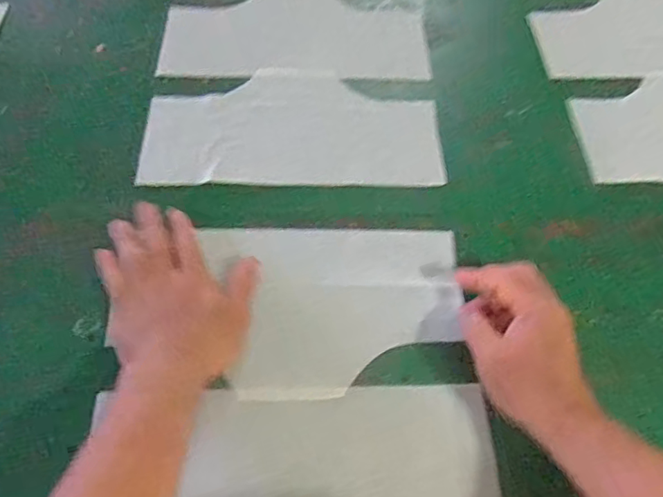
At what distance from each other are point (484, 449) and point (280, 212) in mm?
295

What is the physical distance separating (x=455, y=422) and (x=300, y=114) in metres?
0.374

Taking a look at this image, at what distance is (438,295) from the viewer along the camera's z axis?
20.44 inches

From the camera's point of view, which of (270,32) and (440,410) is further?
(270,32)

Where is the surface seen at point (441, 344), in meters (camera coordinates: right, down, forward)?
(0.100, 0.087, 0.499)

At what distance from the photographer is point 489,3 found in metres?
0.739

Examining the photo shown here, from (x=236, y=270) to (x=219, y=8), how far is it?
39.9 centimetres

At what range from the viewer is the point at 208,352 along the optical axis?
18.05 inches

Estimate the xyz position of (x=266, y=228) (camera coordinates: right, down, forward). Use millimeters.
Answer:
(-66, -21, 556)

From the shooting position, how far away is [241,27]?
70.4 cm

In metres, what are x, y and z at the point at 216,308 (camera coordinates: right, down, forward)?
(-0.101, 0.053, 0.483)

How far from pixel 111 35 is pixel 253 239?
35.4 centimetres

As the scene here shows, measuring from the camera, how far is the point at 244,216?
55.9 centimetres

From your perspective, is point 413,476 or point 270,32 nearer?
point 413,476

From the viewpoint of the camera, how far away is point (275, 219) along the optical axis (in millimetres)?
566

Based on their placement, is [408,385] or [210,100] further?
[210,100]

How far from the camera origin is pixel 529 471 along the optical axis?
0.445 meters

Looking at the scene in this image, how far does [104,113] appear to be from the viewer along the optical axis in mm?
622

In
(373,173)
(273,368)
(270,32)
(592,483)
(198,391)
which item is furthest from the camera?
(270,32)

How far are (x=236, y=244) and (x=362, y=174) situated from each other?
160 mm

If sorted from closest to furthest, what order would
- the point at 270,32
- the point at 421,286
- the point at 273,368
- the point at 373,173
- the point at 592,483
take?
the point at 592,483
the point at 273,368
the point at 421,286
the point at 373,173
the point at 270,32

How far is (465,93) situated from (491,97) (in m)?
0.031

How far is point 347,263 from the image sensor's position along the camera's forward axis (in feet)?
1.767
